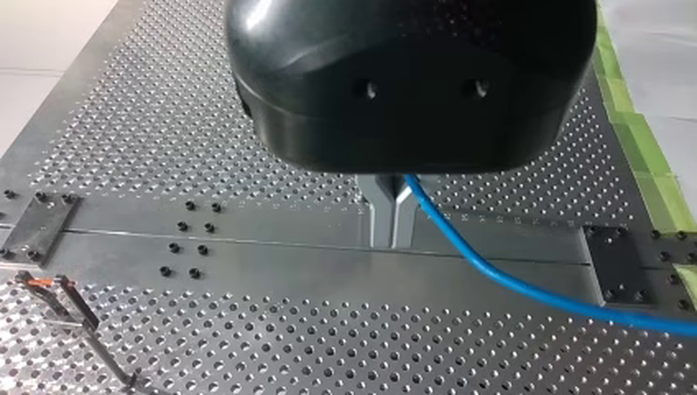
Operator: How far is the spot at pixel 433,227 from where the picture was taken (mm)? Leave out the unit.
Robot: 565
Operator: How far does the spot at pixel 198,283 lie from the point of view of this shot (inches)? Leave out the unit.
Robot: 20.1
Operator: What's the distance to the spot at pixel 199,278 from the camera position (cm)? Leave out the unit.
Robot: 51.5
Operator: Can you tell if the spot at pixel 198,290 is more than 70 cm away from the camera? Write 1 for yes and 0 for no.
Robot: 0
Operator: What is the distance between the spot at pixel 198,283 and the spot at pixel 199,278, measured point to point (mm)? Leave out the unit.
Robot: 6
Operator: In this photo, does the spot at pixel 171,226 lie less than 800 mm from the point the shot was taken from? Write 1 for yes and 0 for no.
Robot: 1
